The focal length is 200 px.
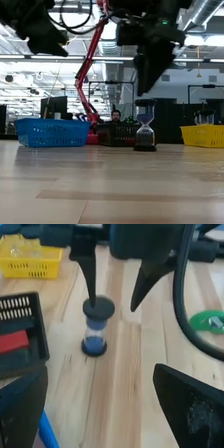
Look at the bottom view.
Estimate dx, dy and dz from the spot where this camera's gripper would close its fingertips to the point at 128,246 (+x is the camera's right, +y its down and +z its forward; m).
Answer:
(0.017, -0.088, 0.045)

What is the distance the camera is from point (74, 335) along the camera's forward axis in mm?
375

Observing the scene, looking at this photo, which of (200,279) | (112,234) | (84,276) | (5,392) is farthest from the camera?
(200,279)

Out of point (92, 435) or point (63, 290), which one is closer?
point (92, 435)

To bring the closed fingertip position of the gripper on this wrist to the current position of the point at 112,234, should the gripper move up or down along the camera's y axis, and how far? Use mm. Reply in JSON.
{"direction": "up", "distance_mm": 97}

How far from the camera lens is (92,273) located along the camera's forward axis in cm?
22.7

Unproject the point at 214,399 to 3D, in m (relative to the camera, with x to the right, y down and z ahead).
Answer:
(0.034, 0.021, 0.072)

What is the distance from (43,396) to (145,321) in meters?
0.349

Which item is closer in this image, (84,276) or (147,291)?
(84,276)

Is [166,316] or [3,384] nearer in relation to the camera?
[3,384]

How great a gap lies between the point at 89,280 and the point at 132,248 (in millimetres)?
89

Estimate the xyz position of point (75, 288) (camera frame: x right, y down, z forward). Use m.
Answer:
(-0.085, -0.108, 0.459)

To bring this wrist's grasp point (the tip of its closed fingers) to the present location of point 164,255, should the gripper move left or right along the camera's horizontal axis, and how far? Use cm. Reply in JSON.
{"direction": "right", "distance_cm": 4.5}

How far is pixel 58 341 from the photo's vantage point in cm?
36.0

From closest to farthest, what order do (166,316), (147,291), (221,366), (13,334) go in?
(147,291), (13,334), (221,366), (166,316)

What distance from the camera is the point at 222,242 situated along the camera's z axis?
63.7cm

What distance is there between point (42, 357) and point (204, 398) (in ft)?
0.871

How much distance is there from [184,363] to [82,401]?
0.189 meters

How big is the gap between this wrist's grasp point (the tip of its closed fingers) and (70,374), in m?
0.226

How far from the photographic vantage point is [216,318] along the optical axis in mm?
413

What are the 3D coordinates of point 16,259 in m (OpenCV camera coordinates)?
(-0.209, -0.168, 0.418)

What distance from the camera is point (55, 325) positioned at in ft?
1.256

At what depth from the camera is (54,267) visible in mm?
448

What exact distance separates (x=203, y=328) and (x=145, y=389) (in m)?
0.186

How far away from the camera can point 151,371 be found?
1.143 feet

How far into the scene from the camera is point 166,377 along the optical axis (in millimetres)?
97

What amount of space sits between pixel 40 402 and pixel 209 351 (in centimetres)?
8.7
